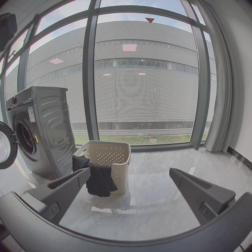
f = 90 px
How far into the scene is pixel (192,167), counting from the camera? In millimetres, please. ~756 millimetres
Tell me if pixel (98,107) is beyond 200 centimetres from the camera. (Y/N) N
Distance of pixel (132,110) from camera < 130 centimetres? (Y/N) Y
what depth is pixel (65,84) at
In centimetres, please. ~92.2 centimetres
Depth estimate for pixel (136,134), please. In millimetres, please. ~1137 millimetres
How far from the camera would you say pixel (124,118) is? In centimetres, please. ~106.8 centimetres
